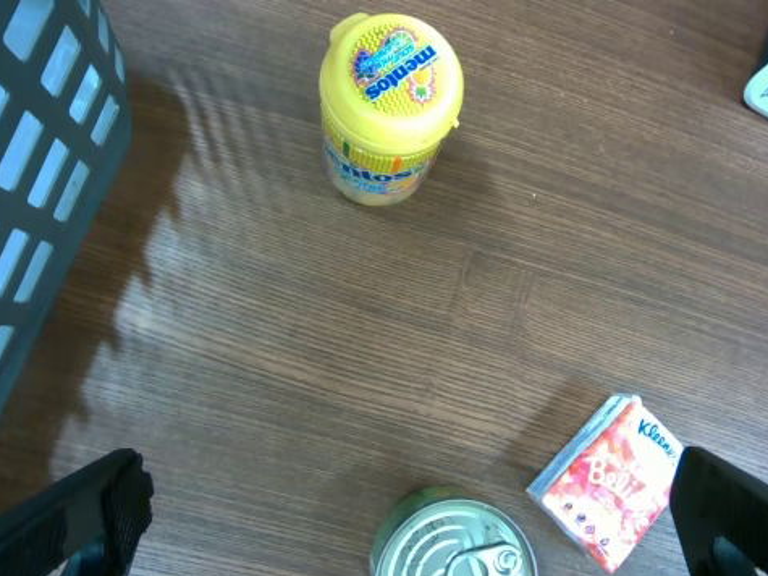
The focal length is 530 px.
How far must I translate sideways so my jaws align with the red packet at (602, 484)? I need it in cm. 9.3 centimetres to the right.
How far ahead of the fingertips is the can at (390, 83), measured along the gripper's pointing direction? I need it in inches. 5.6 inches.
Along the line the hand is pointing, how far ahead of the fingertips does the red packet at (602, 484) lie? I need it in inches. 4.5 inches.
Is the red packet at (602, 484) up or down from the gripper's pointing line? Down.
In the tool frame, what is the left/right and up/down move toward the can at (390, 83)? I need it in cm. 0.7 centimetres to the left; 5.6 centimetres up.
